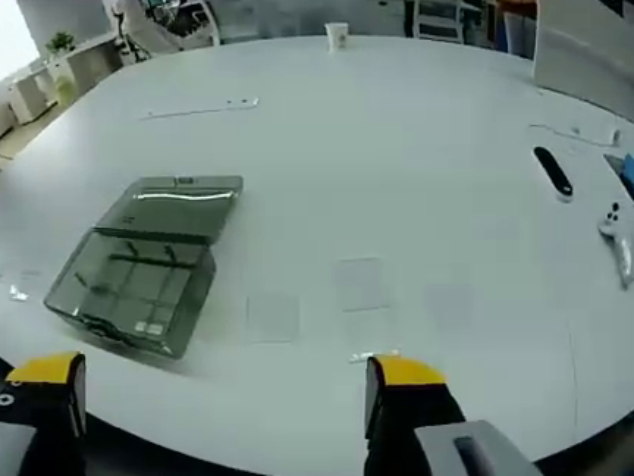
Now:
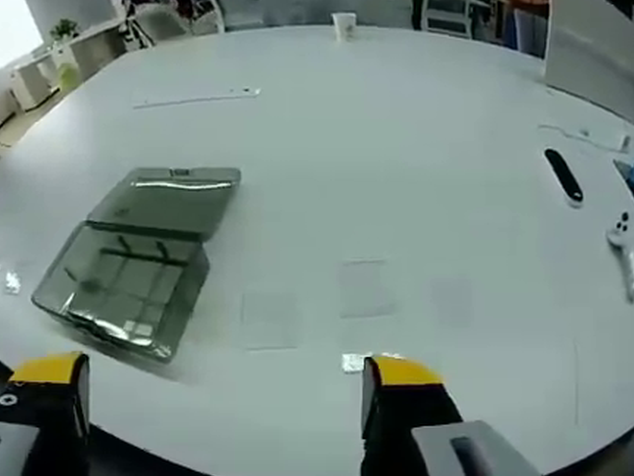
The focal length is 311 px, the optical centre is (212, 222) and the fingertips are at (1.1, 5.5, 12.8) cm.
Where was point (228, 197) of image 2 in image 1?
[231, 204]
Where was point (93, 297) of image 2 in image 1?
[103, 300]
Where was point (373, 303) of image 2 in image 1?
[372, 300]
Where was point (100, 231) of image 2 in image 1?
[109, 237]
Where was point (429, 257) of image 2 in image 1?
[423, 256]
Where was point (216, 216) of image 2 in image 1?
[220, 222]
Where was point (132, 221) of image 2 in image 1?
[140, 227]
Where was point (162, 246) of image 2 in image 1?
[170, 249]
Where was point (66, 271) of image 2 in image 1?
[77, 276]
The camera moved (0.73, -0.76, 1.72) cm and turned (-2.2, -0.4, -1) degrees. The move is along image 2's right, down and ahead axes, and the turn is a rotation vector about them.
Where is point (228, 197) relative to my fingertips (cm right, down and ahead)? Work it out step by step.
Match in image 1: (231, 204)
Lens distortion: small
Without the rotation = (231, 204) rotated by (2.2, 0.4, 1) degrees = (234, 192)
Disparity in x = 234 − 228 = 6 px, too small to triangulate
Estimated depth ≈ 34.7 cm
Right of the camera = (x − centre x) × depth ÷ focal length = (228 − 212) × 34.7 ÷ 311 = 1.8 cm
Down from the camera = (y − centre y) × depth ÷ focal length = (197 − 222) × 34.7 ÷ 311 = -2.8 cm
From the fingertips = (right, down, depth) − fingertips = (1.8, -2.8, 34.7) − (1.1, 5.5, 12.8) = (0.7, -8.3, 21.9) cm
Between the fingers? no
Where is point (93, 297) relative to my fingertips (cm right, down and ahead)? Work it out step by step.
Match in image 1: (103, 300)
Lens distortion: too large to triangulate
Estimated depth ≈ 32.4 cm
Right of the camera ≈ -13.4 cm
Down from the camera ≈ 8.4 cm
From the fingertips = (right, down, depth) − fingertips = (-13.4, 8.4, 32.4) − (1.1, 5.5, 12.8) = (-14.5, 2.9, 19.6) cm
Between the fingers? no
